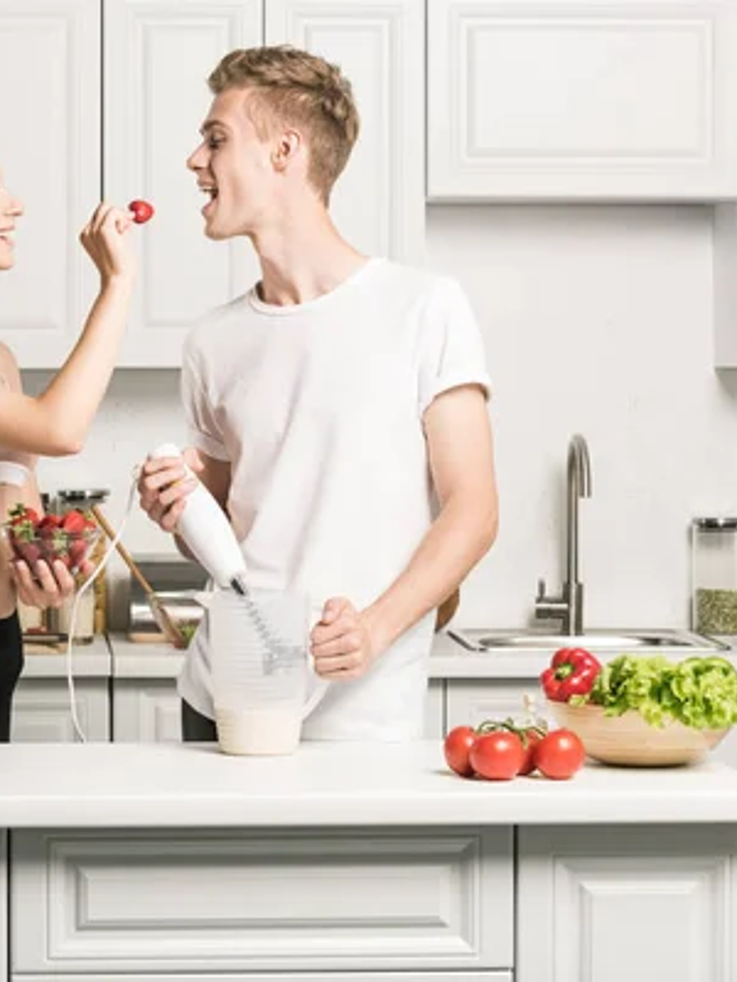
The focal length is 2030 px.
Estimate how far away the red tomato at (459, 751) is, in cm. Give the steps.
Opposite edges: (461, 725), (457, 776)
True span ≈ 6.1 cm
Span in pixels = √((461 - 457)² + (776 - 725)²) = 51 px
Distance = focal length · true span / span in pixels = 2030 · 6.1 / 51 = 242.8 cm
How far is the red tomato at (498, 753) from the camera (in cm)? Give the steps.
Opposite edges: (468, 756), (528, 756)
True span ≈ 7.1 cm
Span in pixels = 528 - 468 = 60 px
Distance = focal length · true span / span in pixels = 2030 · 7.1 / 60 = 240.2 cm
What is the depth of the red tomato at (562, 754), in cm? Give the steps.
Opposite edges: (531, 754), (585, 754)
True span ≈ 6.5 cm
Span in pixels = 585 - 531 = 54 px
Distance = focal length · true span / span in pixels = 2030 · 6.5 / 54 = 244.4 cm
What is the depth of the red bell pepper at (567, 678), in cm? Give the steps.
Opposite edges: (541, 675), (599, 675)
True span ≈ 7.3 cm
Span in pixels = 599 - 541 = 58 px
Distance = focal length · true span / span in pixels = 2030 · 7.3 / 58 = 255.5 cm
